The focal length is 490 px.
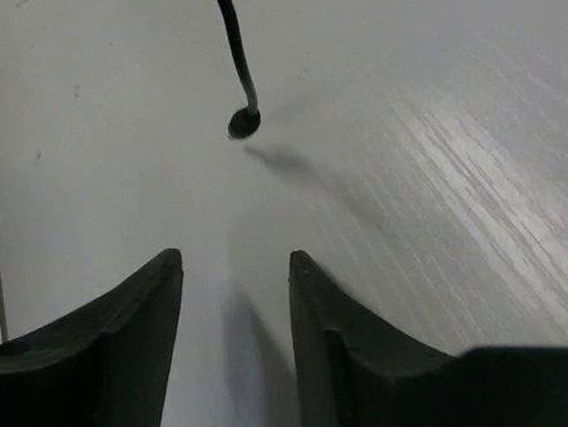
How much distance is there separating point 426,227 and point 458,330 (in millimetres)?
28

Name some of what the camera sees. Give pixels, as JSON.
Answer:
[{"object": "cable", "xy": [228, 14]}]

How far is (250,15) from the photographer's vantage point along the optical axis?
7.79 inches

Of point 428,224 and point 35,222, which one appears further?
point 35,222

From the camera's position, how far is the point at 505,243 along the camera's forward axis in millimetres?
125

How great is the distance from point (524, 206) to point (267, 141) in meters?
0.086

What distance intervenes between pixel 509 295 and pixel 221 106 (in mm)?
123

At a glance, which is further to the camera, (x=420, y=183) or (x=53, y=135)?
(x=53, y=135)

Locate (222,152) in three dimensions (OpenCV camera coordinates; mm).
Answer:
(-23, -23, 185)

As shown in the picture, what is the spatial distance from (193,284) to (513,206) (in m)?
0.106

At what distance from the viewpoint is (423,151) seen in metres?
0.143

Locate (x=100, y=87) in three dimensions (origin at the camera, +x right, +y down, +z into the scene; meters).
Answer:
(-0.094, -0.064, 0.244)

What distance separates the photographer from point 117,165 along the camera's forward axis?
0.219m

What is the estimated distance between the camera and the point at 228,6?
20.2cm

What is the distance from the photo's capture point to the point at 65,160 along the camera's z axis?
0.243 m

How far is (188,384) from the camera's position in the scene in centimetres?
16.5

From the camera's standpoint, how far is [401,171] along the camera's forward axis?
14.5 cm

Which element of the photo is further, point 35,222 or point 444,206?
point 35,222
